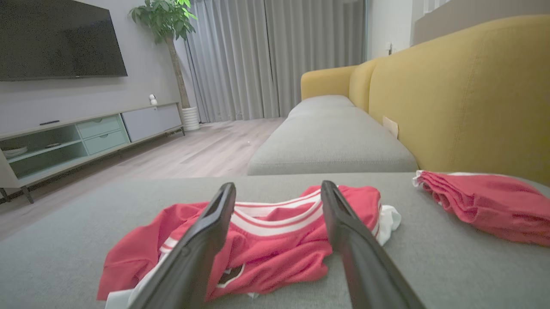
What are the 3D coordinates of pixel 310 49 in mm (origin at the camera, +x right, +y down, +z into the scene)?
(576, -2003, 3441)

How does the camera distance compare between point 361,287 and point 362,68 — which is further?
point 362,68

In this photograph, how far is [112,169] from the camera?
2034 mm

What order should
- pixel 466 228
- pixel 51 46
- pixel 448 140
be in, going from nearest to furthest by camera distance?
pixel 466 228 < pixel 448 140 < pixel 51 46

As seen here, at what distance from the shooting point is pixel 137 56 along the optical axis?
279.1 cm

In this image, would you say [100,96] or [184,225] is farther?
[100,96]

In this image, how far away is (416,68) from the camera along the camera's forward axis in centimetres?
72.0

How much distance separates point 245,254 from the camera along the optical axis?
0.735ft

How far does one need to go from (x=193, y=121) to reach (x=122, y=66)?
1205 mm

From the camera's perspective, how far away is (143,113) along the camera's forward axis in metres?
2.44

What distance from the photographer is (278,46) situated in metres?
3.51

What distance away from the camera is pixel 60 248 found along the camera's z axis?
0.33 m

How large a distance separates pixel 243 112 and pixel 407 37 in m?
2.99

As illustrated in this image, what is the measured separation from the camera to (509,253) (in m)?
0.22

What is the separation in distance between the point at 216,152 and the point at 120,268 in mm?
2033

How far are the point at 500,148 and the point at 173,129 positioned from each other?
10.611ft

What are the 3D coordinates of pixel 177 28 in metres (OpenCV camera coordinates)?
(-1.365, -2.006, 2.901)

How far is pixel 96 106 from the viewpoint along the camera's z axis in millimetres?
2290

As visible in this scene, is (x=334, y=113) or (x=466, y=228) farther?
(x=334, y=113)

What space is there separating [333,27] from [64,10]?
3.30 meters

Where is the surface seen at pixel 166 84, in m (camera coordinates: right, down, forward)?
(-1.733, -1.393, 3.338)

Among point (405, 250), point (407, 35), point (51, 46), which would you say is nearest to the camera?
point (405, 250)

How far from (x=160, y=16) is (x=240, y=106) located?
1.76m
